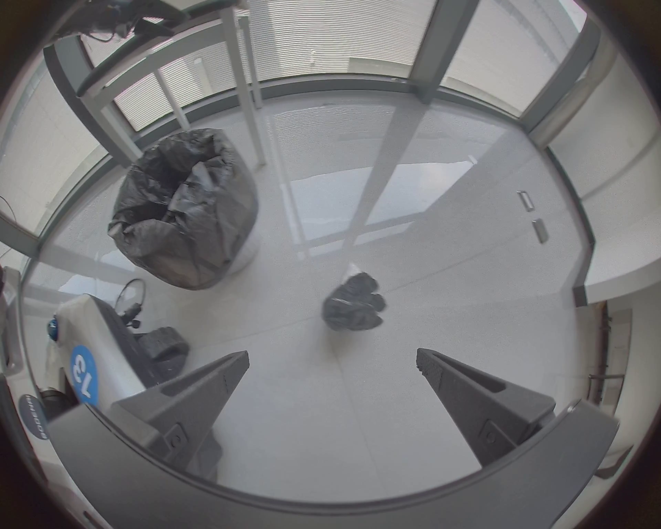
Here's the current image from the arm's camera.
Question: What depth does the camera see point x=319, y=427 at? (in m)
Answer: It's 0.312 meters away.

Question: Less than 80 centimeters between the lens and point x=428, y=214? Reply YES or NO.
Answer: YES

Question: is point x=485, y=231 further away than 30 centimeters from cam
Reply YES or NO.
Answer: YES

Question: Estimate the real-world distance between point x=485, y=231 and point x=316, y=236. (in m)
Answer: About 0.566 meters.

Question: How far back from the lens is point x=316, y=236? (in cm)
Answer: 43.0 centimeters from the camera.

